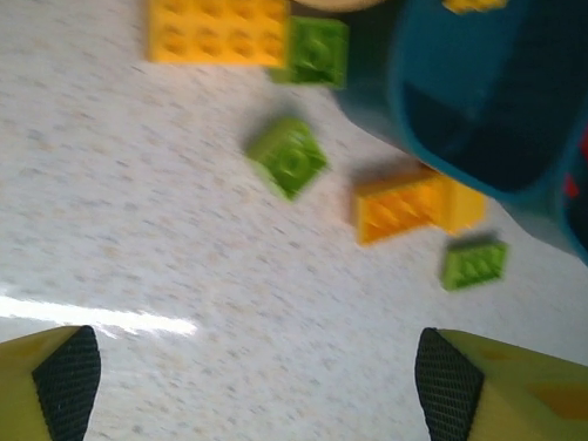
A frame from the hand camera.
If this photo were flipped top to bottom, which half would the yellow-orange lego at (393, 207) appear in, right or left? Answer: Right.
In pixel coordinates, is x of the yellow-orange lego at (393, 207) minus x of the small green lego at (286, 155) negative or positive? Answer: Positive.
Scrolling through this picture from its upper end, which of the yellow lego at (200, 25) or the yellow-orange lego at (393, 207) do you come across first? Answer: The yellow lego.
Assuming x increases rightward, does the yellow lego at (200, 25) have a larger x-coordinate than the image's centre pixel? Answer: No.
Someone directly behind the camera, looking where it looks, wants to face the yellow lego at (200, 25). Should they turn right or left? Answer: Left.
